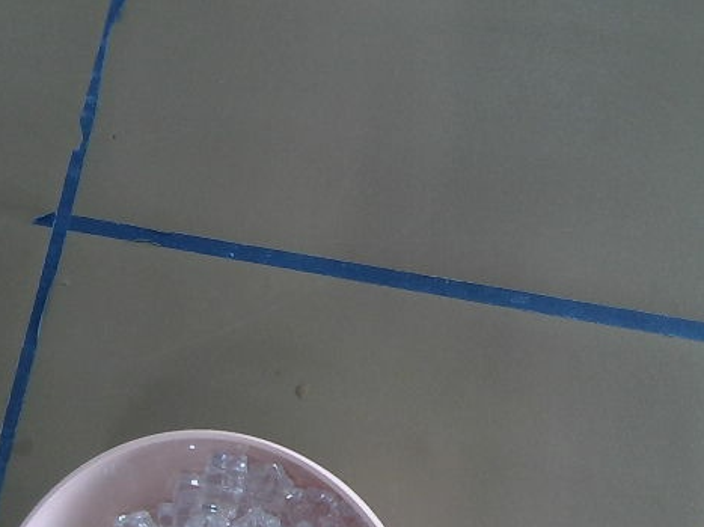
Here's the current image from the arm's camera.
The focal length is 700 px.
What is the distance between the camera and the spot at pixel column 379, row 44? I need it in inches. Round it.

17 in

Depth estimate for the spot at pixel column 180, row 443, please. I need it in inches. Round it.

12 in

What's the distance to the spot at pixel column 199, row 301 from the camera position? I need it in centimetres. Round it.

42 cm

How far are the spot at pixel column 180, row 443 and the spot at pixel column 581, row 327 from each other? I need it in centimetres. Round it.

22 cm

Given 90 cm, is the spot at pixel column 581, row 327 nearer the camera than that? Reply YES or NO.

YES

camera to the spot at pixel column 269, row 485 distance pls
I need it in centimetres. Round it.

35 cm

